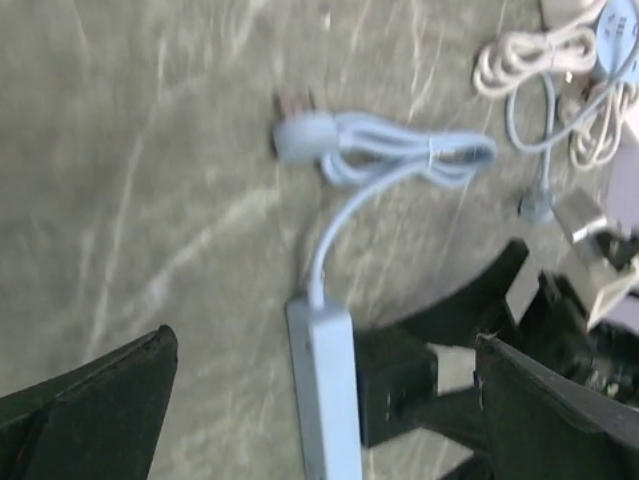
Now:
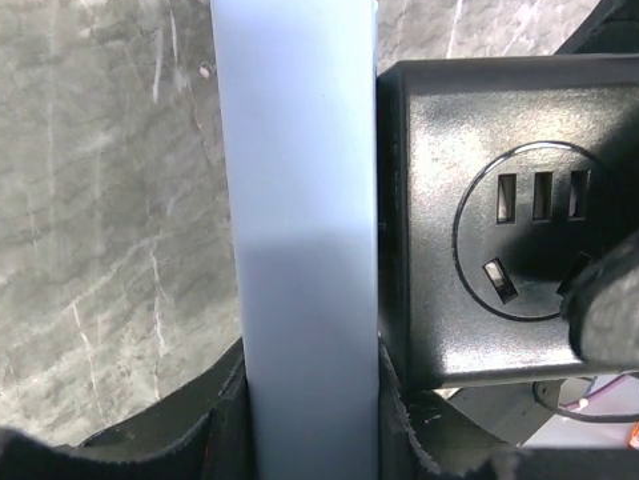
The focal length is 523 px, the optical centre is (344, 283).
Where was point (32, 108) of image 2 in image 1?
[250, 284]
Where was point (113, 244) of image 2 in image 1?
[258, 360]
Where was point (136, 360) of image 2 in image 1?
[246, 434]
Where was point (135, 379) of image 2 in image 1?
[241, 447]
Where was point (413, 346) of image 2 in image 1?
moved
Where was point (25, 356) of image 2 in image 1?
[200, 419]
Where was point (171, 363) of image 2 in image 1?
[261, 440]
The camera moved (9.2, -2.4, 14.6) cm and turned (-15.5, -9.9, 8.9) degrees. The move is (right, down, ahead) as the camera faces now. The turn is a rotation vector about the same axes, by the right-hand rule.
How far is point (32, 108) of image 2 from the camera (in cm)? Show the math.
Match in image 1: (250, 284)
Lens distortion: small
With the camera's turn undone = (250, 284) rotated by (15.5, 9.9, -8.9) degrees = (330, 148)
Disparity in x = 330 - 32 = 298 px
Pixels from centre = 330 - 344 = -14 px
Depth = (focal length × move right - pixels from centre × move ahead) / disparity = (523 × 9.2 - (-14) × 14.6) / 298 = (4811.6 - (-204.4)) / 298 = 5016 / 298 = 16.8 cm
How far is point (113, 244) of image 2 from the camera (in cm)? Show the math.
Match in image 1: (258, 360)
Lens distortion: small
With the camera's turn undone = (258, 360) rotated by (15.5, 9.9, -8.9) degrees = (351, 223)
Disparity in x = 351 - 113 = 238 px
Pixels from centre = 351 - 344 = 7 px
Depth = (focal length × move right - pixels from centre × move ahead) / disparity = (523 × 9.2 - 7 × 14.6) / 238 = (4811.6 - 102.2) / 238 = 4709.4 / 238 = 19.8 cm
